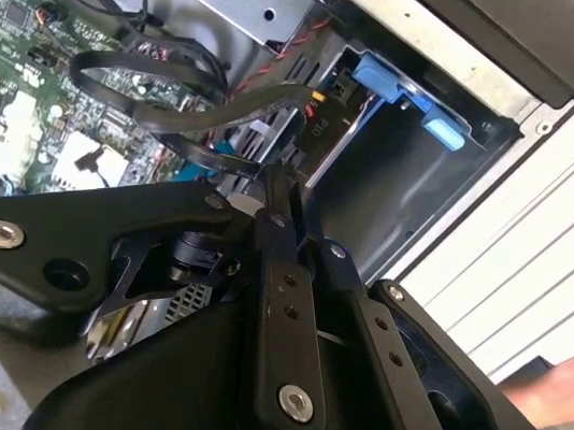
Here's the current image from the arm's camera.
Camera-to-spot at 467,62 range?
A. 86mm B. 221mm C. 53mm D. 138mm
D
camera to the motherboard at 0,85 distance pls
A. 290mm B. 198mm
A
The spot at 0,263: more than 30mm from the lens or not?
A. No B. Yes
B
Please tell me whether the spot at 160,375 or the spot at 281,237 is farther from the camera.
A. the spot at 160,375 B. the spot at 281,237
B
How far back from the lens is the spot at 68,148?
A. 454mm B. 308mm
B
